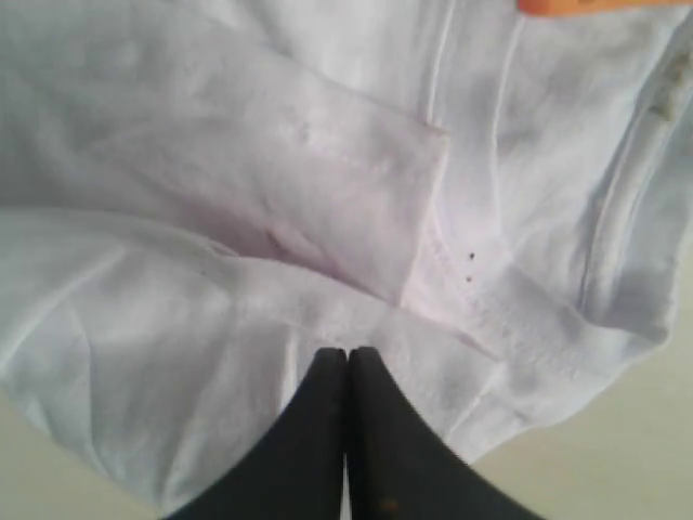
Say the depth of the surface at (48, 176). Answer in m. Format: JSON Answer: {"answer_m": 0.160}
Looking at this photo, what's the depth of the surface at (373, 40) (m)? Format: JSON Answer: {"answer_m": 0.152}
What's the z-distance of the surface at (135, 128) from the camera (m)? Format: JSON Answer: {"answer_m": 0.154}
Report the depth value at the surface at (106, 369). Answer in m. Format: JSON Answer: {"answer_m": 0.163}
